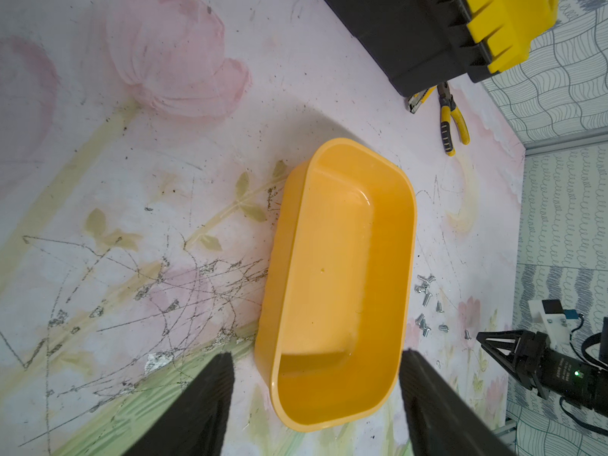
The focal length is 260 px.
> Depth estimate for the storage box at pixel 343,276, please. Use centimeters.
31.8 centimetres
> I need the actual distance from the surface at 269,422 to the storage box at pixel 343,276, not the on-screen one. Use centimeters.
16.2 centimetres
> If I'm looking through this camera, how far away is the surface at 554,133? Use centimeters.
64.0 centimetres
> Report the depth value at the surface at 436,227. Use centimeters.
44.5 centimetres
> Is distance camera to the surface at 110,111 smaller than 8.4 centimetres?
Nope
